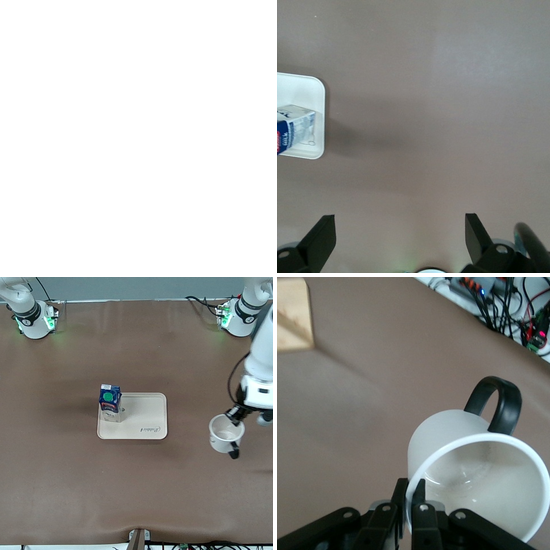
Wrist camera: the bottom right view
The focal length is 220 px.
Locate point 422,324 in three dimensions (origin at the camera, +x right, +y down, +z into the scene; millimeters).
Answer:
(21, -213, 527)

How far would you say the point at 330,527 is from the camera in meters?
0.10

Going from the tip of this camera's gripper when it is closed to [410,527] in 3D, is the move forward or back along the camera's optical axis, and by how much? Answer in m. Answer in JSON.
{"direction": "back", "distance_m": 0.033}

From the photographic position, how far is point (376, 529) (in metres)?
0.09

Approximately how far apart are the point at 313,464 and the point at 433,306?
457 millimetres

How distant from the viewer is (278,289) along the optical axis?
50.9 centimetres

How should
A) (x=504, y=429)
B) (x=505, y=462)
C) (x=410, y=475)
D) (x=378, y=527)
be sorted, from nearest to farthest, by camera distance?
(x=378, y=527), (x=504, y=429), (x=410, y=475), (x=505, y=462)

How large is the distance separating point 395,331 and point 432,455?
1.497ft

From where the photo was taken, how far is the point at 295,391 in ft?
1.62

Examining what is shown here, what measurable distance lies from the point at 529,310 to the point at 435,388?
0.32 m

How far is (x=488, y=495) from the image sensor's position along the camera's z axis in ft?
0.60

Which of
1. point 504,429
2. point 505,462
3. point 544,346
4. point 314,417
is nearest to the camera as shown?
point 504,429

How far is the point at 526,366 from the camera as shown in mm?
529

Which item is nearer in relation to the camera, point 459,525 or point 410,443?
point 459,525

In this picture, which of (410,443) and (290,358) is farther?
(290,358)

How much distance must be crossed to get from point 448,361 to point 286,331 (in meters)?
0.37

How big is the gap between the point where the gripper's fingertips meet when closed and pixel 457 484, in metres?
0.06

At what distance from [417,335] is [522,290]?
0.968 feet

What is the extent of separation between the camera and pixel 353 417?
1.623 ft

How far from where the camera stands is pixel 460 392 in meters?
0.51

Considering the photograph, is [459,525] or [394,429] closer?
[459,525]

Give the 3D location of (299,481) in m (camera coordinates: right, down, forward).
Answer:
(-0.241, 0.144, 0.473)

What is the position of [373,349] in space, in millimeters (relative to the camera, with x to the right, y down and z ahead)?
(-92, -147, 514)

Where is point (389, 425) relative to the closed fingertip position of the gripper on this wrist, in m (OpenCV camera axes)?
(-0.050, -0.037, 0.333)

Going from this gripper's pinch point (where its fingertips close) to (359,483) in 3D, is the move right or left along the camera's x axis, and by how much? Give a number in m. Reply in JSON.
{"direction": "left", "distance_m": 0.115}

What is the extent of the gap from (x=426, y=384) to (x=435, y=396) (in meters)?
0.04

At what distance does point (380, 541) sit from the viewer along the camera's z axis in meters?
0.09
